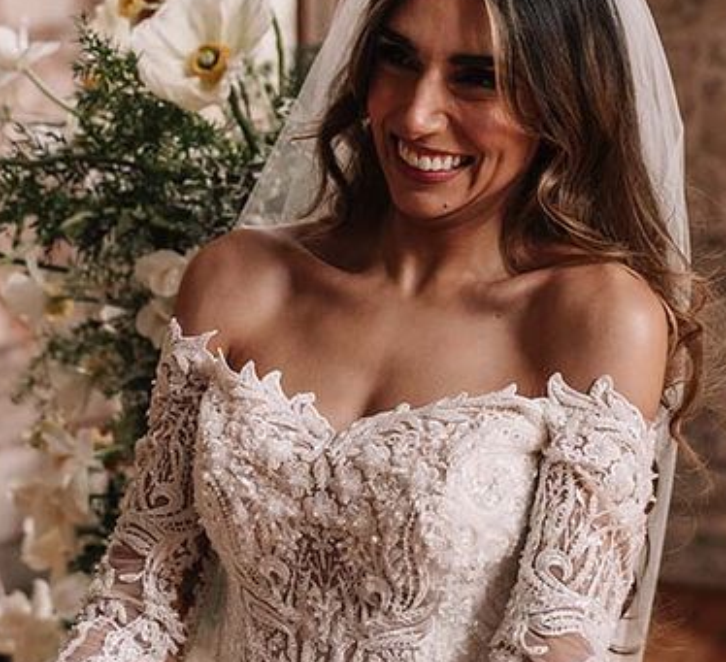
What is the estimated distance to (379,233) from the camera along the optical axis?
6.81 feet

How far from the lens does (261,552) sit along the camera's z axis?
1901 mm

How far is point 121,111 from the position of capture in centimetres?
220

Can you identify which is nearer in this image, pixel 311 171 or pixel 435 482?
pixel 435 482

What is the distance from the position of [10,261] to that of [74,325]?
0.13m

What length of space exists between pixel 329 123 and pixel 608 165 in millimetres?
296

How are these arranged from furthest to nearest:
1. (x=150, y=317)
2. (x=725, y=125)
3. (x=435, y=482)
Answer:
(x=725, y=125)
(x=150, y=317)
(x=435, y=482)

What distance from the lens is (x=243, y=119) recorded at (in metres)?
2.25

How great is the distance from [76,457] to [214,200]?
33cm

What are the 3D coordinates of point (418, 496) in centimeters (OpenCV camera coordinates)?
(5, 15, 183)

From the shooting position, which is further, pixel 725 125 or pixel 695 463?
pixel 725 125

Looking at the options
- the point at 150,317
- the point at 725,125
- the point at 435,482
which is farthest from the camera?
the point at 725,125

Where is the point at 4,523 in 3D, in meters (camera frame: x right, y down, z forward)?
(-0.91, 0.49, 5.29)

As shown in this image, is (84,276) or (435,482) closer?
(435,482)

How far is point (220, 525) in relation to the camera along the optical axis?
6.28 ft

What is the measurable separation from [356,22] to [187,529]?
0.55 meters

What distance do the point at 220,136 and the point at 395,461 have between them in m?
0.56

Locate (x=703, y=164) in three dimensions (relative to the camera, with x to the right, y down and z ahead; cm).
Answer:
(86, -42, 529)

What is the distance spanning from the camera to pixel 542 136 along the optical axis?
77.6 inches

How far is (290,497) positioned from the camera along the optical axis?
1891mm

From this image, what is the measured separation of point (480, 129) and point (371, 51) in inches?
5.7

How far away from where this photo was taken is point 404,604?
1873 mm

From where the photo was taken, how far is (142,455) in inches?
78.4
